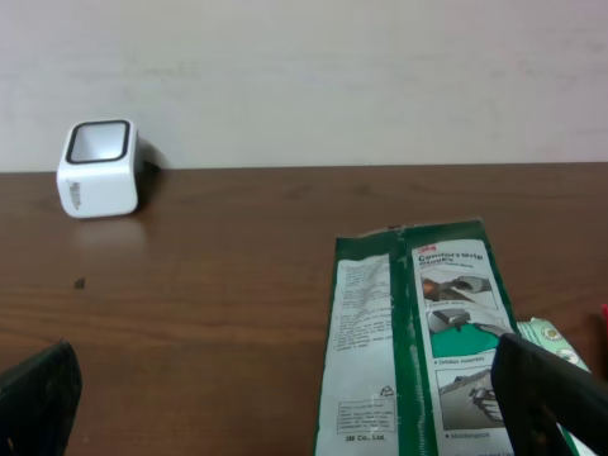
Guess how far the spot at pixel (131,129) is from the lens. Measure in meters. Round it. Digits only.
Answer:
0.51
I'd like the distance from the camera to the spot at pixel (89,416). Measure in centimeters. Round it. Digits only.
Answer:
26
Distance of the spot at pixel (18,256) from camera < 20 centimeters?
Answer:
No
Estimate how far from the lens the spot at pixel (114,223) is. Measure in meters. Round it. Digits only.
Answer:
0.48
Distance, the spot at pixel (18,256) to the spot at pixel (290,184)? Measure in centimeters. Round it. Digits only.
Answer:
34
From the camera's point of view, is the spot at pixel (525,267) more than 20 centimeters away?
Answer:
Yes
